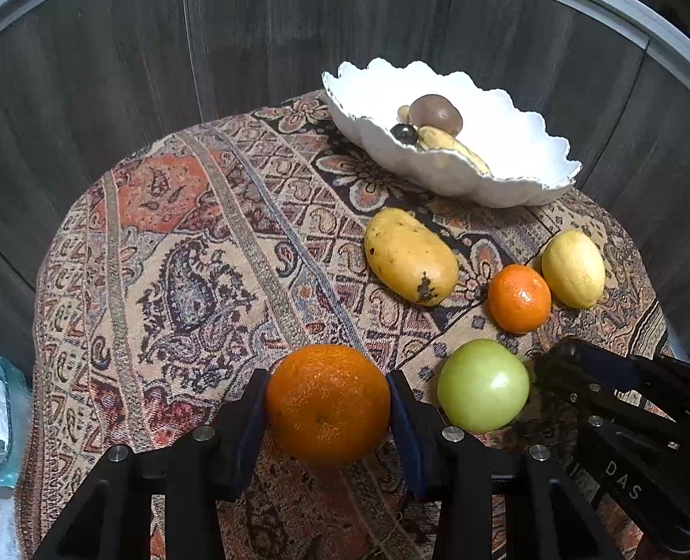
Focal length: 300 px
1. Need the closer of the busy paisley cloth located at 194,262 and point 307,453 to the camera.
Point 307,453.
2. the depth at point 184,530 in mm?
37mm.
3. Is point 448,209 nearer the camera than point 511,203, or is it the reverse?
Point 511,203.
4. Estimate depth: point 241,276. [mm]
186mm.
